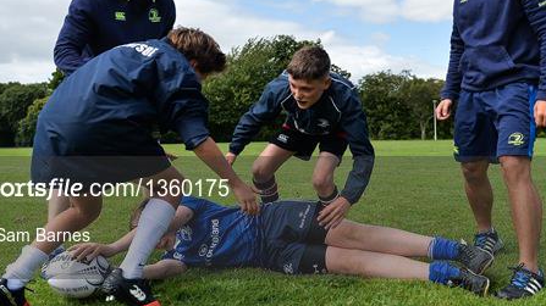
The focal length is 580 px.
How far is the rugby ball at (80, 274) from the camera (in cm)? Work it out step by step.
Edges: (42, 271), (110, 271)
True span ≈ 39.5 cm
Span in the image = 110 - 42 = 68 px
Depth = focal length * true span / span in the image = 580 * 39.5 / 68 = 336.9 cm
